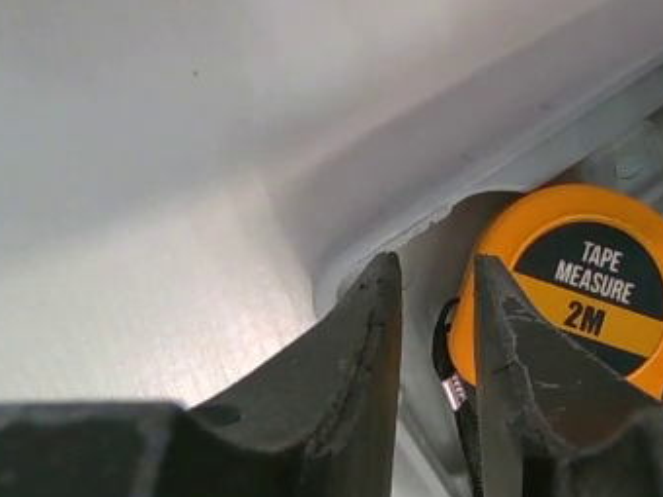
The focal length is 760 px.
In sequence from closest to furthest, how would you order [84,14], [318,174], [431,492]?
[84,14] → [318,174] → [431,492]

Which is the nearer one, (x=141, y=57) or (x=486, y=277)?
(x=486, y=277)

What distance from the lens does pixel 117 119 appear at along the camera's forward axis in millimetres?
182

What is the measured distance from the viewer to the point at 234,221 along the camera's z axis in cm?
19.4

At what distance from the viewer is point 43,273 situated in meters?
0.19

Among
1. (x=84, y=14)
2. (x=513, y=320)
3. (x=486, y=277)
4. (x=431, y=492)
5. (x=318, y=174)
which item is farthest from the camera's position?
(x=431, y=492)

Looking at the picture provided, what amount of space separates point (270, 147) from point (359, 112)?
2.4 centimetres

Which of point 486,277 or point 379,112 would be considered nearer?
point 486,277

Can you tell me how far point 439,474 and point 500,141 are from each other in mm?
92

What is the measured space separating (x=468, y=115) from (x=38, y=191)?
0.348 feet

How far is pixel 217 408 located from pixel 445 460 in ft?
0.47

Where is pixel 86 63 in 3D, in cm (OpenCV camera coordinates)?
(-5.4, -4.2, 17.7)

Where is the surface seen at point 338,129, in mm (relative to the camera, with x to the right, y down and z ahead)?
(2, -30, 193)

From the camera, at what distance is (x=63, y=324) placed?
7.57 inches

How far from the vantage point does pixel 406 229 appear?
0.18 metres

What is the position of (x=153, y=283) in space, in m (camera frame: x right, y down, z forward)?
(-0.042, 0.008, 0.194)

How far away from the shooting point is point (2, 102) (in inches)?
6.92

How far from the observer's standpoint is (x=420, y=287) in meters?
0.20

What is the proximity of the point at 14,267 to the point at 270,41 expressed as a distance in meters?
0.08

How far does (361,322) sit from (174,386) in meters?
0.11

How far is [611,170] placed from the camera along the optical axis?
8.18 inches

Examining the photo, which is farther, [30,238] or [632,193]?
[632,193]

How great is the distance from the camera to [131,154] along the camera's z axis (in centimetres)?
18.4
